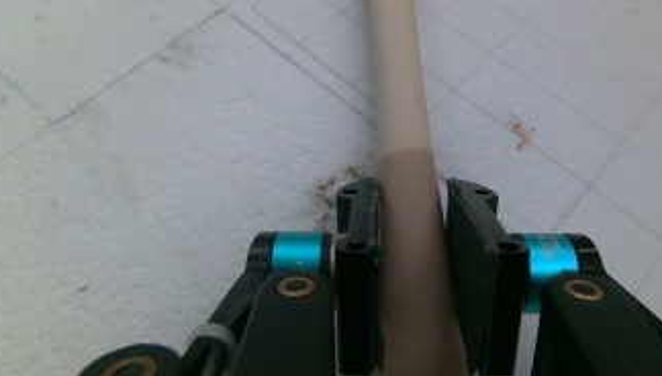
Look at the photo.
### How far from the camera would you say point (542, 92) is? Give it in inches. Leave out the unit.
5.2

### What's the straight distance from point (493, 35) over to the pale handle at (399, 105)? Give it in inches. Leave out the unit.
2.1

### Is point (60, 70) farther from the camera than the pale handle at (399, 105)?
Yes.

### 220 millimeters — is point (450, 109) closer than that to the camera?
Yes.

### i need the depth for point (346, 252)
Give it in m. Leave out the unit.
0.071

